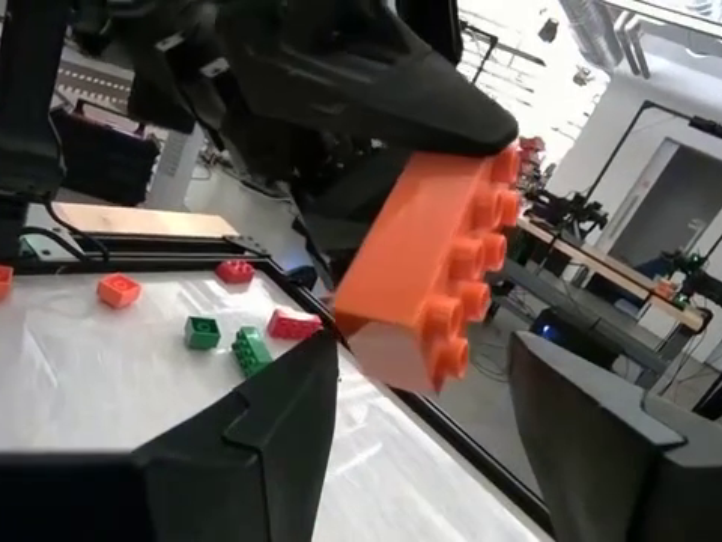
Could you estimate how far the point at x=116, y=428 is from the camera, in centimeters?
The point at x=116, y=428 sits about 42.2 cm away.
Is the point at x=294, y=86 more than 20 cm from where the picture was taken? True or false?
false
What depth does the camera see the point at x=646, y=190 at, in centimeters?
The point at x=646, y=190 sits about 509.5 cm away.
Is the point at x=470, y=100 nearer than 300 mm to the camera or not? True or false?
true
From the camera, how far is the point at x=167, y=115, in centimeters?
Close to 25.4 cm.
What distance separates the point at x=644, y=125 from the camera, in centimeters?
The point at x=644, y=125 sits about 508.9 cm away.
